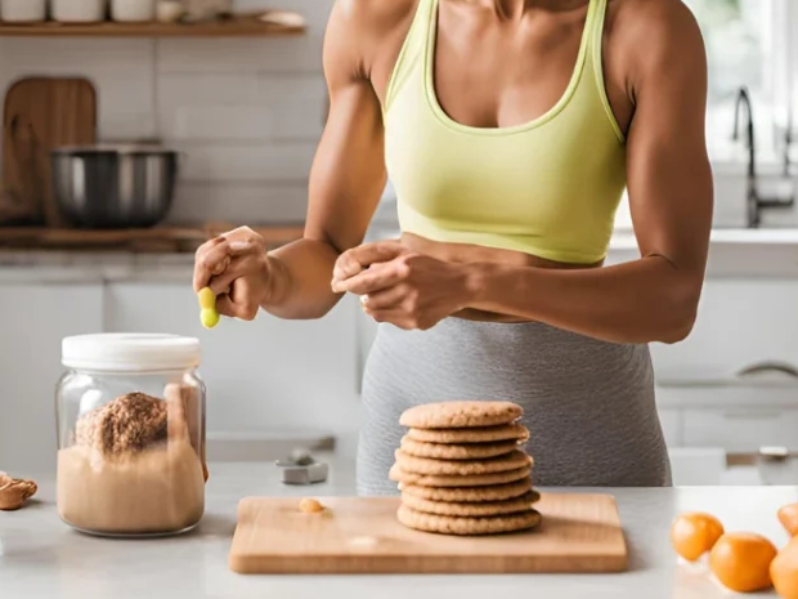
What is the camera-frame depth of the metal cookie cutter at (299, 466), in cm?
208.0
